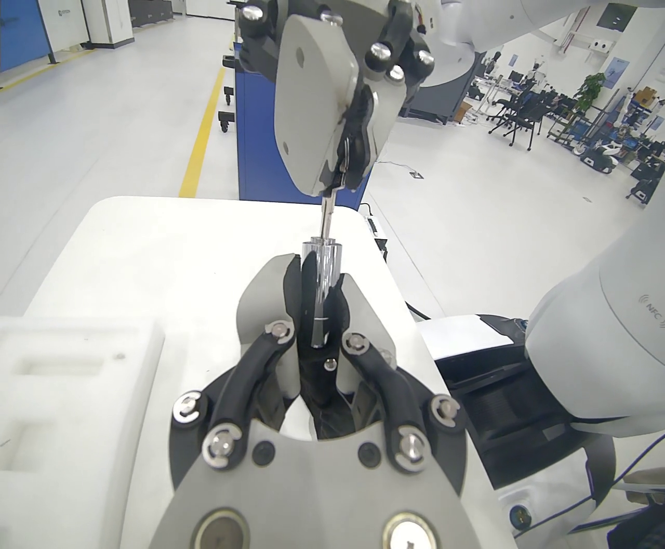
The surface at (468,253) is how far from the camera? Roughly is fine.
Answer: The surface at (468,253) sits about 1.8 metres away.
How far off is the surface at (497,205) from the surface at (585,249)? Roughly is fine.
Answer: About 0.9 metres.
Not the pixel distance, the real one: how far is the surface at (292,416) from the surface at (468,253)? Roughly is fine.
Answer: 1.9 metres or so.
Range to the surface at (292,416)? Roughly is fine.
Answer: 0.3 metres or so.
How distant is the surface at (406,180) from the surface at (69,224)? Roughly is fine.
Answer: Around 2.6 metres.
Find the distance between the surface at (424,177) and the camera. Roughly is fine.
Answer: Around 2.6 metres.
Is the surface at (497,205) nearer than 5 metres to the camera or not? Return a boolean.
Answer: True
